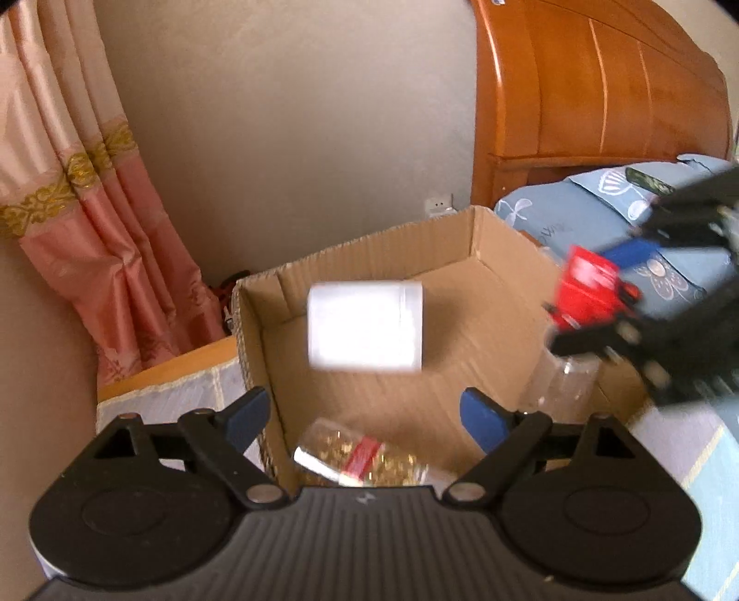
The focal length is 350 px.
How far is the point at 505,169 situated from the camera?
0.652 metres

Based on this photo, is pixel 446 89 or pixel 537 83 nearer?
pixel 537 83

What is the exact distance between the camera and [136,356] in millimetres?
453

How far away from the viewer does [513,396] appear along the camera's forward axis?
0.774 ft

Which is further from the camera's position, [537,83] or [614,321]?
[537,83]

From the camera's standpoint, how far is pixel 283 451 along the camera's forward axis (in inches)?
7.94

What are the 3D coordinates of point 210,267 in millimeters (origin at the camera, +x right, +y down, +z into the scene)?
(-393, -105, 803)

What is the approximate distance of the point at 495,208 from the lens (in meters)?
0.712

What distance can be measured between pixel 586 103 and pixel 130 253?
98.4 centimetres

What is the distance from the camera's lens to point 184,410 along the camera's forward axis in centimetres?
25.9

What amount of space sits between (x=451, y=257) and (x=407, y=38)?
1.899 feet

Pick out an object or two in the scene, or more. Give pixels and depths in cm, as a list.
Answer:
- curtain [93,208]: 33.4 cm
- white jar [364,326]: 26.1 cm

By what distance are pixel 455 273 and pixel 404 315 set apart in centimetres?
11.3

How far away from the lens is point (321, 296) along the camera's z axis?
274 millimetres

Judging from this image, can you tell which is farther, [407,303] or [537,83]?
[537,83]

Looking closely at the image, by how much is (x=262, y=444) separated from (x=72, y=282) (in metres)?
0.466

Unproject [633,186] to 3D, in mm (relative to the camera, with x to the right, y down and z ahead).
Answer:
(592, -271, 549)

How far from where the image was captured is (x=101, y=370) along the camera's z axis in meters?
0.480
